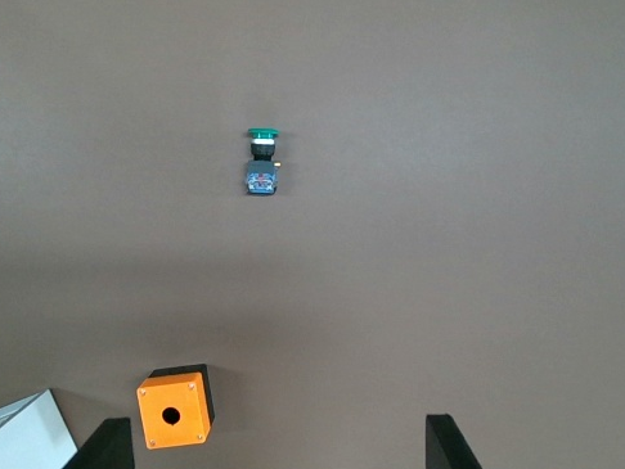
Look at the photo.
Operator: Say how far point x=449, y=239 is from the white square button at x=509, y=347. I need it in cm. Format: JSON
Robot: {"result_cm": null}
Operator: Measure how far point x=140, y=391 and the green-capped button at x=261, y=158 are from each other. I need it in cm. Format: JSON
Robot: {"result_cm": 32}
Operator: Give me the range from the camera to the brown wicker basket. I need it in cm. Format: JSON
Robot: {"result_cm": null}
